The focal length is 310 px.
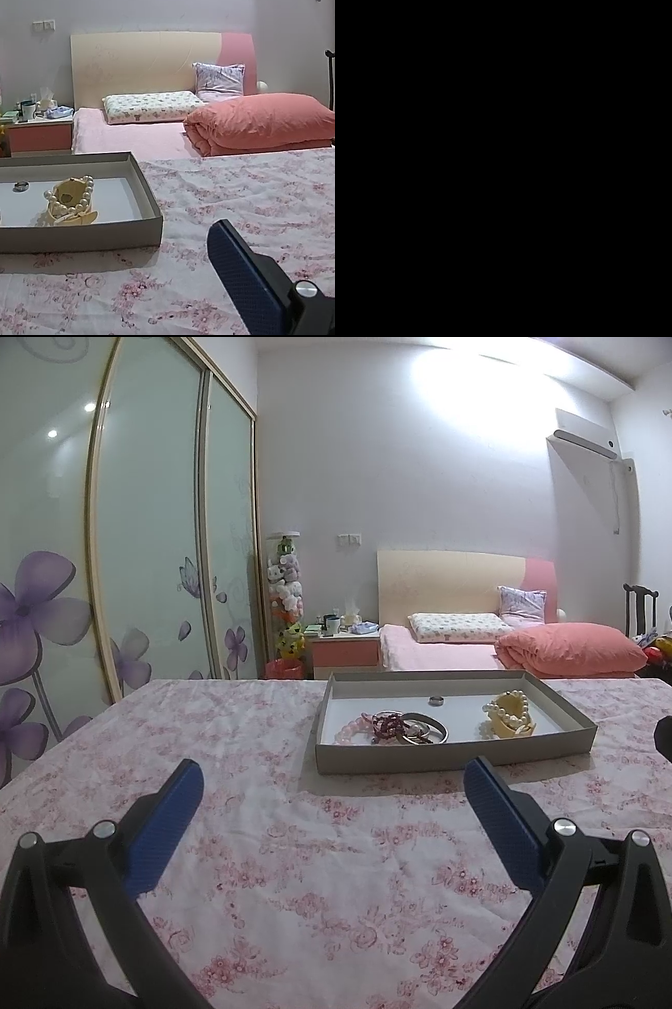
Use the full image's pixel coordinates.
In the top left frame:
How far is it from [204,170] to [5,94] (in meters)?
2.097

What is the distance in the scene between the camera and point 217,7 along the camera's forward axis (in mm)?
2291

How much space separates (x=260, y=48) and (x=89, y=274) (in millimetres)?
2645

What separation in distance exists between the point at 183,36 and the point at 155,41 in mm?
234

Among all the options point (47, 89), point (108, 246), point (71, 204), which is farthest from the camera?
point (47, 89)

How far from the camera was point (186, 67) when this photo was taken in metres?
2.308

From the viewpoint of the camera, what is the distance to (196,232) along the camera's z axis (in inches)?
13.80

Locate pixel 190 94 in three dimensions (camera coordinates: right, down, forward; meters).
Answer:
(0.182, -0.527, 2.254)

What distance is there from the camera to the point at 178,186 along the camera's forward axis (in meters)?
0.459

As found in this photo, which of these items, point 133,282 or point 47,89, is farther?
point 47,89

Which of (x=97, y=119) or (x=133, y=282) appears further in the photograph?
(x=97, y=119)

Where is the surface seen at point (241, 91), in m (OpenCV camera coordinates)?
(0.602, -0.570, 2.375)

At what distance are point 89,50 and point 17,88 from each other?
2.053 feet

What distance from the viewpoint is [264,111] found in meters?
1.339

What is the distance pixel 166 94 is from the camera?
222.3 centimetres

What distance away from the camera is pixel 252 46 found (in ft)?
7.869

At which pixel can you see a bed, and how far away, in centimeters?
(130, 130), 177.2 centimeters

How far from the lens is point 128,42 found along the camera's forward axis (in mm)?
2149
